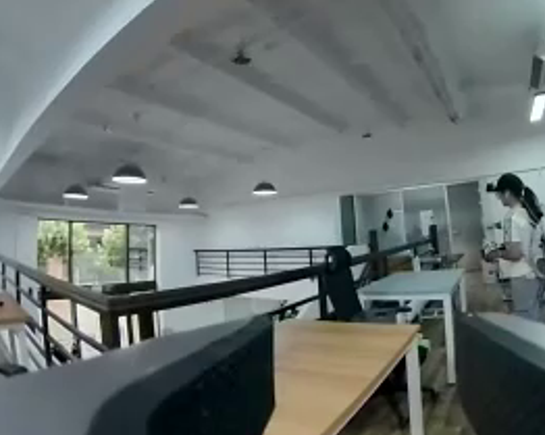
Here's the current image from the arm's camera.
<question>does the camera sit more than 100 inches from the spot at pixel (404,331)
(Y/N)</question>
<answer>N</answer>
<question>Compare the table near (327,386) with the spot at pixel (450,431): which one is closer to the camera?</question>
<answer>The closer one is the table near (327,386).</answer>
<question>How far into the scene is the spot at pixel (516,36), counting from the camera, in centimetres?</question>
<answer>Approximately 266.0 centimetres.</answer>
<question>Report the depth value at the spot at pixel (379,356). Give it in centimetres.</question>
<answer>Looks like 112.9 centimetres.</answer>
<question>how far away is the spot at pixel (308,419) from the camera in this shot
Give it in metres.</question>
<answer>Maybe 0.784 metres.</answer>
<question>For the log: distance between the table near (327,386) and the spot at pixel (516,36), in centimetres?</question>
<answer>About 425.9 centimetres, straight-line.</answer>
